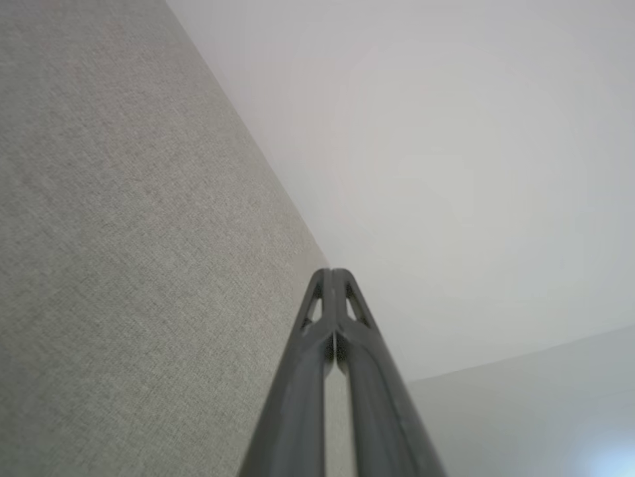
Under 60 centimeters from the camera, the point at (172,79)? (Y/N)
Y
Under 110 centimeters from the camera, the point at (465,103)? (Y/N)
Y
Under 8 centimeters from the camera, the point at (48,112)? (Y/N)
N
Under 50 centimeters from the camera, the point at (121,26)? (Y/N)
Y
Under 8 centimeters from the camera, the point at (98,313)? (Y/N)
N
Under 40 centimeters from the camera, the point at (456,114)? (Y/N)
N
